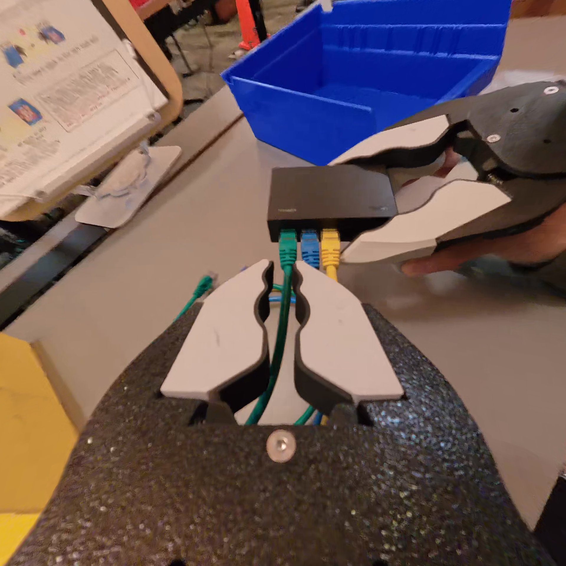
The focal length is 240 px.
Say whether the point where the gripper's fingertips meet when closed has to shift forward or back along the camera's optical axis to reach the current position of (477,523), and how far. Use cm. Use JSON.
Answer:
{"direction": "back", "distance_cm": 10.4}

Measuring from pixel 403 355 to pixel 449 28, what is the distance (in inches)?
16.82

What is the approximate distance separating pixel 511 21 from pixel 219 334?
0.678 m

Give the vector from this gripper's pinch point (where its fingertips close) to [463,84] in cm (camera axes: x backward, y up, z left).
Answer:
(-12.9, 21.7, -20.7)

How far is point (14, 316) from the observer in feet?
1.322

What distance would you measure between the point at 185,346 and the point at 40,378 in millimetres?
359

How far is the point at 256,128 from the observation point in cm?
40.8

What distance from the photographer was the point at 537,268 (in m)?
0.185

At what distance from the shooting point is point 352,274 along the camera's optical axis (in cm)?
25.6

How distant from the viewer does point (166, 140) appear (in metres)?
0.559

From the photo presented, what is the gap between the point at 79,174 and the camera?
0.342 metres

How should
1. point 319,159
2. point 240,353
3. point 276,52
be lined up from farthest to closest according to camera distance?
point 276,52 → point 319,159 → point 240,353

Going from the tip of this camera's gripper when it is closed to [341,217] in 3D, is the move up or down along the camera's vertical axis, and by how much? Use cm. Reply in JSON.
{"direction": "up", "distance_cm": 3.1}

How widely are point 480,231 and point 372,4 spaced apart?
422 mm

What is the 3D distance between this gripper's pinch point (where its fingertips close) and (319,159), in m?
0.258

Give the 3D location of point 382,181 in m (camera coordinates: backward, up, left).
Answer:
(-0.162, 0.069, -0.068)

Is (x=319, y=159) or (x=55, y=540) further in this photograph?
(x=319, y=159)

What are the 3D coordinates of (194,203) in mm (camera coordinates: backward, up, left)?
(-403, 135, 151)

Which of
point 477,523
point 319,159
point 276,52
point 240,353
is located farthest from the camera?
point 276,52

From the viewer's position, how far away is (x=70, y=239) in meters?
0.462

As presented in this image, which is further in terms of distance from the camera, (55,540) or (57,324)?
(57,324)

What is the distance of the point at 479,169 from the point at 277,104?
26.2 centimetres

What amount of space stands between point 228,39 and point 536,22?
421.4 cm

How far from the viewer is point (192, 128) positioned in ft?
1.792

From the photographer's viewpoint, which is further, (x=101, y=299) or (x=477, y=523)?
(x=101, y=299)

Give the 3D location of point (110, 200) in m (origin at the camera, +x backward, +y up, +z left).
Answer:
(-0.484, 0.169, 0.352)

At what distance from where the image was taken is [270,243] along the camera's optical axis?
12.24 inches
